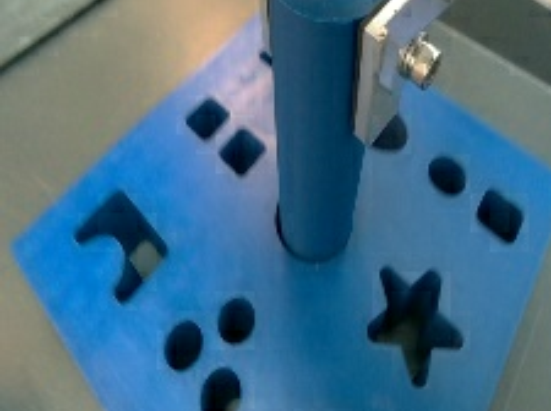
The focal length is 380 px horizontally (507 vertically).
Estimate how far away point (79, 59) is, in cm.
34.1
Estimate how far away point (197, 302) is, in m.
0.192
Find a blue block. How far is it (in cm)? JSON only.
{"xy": [238, 351], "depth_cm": 18.1}
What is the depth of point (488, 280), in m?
0.197
